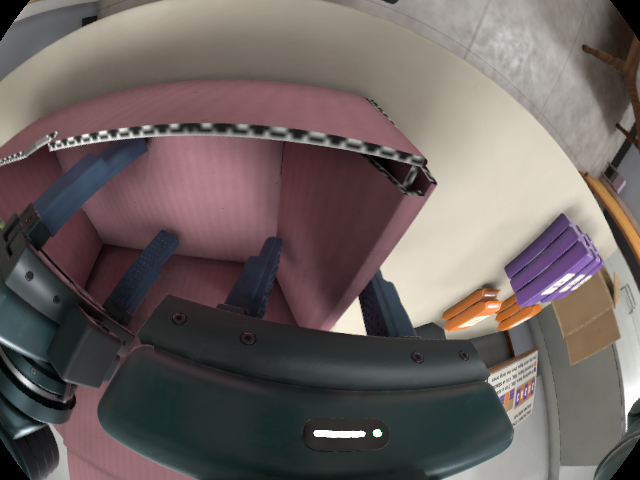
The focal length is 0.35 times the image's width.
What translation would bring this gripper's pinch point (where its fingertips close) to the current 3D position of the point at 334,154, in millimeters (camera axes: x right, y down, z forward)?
(5, -42, -80)

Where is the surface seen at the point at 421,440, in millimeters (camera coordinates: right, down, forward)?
(23, 45, 33)

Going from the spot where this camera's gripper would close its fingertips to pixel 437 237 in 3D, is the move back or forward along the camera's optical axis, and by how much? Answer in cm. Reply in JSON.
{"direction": "forward", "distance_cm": 3.7}

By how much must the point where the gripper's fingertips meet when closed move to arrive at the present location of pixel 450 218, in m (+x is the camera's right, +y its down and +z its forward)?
(0.110, -0.031, 0.017)

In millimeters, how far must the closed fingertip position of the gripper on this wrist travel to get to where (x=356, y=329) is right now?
299

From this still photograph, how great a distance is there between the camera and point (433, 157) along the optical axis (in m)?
0.125

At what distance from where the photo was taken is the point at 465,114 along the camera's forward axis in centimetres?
9.9

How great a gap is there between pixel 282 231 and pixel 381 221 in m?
0.094

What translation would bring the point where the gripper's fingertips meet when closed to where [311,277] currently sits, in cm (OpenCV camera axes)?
(-0.4, 0.7, -3.3)

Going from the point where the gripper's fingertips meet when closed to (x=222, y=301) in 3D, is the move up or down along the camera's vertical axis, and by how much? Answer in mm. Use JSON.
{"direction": "down", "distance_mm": 39}

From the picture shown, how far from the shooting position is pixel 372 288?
0.117 meters

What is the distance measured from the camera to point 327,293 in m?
0.106

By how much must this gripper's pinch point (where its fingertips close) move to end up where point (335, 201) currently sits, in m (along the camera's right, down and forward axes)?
(0.005, -0.027, -0.073)

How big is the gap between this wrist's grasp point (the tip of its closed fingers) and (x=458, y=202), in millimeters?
118

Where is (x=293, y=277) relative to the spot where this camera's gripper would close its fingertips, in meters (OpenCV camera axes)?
(-0.018, 0.012, -0.003)

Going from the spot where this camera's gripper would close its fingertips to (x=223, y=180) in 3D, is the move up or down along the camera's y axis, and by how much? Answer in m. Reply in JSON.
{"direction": "up", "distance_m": 0.051}

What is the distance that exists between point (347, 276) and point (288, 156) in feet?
0.212

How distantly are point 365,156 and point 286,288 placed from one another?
136mm

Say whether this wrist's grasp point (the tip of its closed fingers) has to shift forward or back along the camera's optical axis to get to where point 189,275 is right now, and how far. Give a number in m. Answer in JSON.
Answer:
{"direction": "forward", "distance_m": 0.031}

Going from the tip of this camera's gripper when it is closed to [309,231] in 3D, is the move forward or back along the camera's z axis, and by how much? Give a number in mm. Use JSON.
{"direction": "back", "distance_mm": 46}
